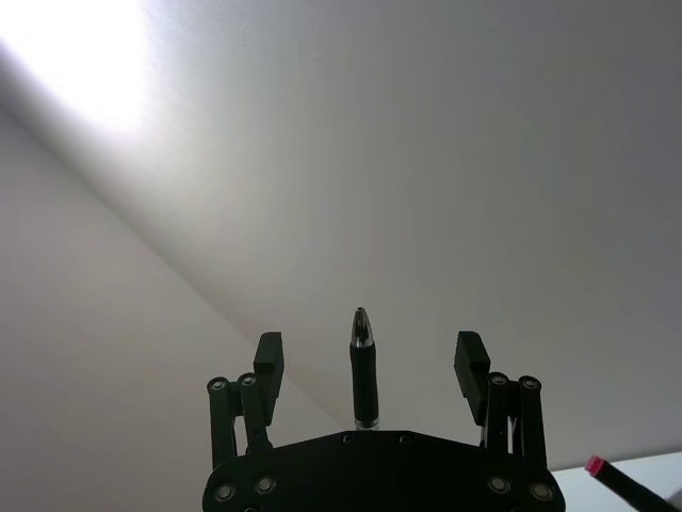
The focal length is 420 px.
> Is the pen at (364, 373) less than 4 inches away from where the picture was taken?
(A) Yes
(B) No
(B)
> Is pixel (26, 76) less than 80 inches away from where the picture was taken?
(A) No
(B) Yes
(B)
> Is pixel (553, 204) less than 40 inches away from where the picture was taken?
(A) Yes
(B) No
(A)
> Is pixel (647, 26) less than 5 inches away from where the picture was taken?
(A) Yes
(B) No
(B)
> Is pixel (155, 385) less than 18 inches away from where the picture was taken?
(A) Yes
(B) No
(B)
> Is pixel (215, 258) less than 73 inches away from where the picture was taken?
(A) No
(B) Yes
(B)
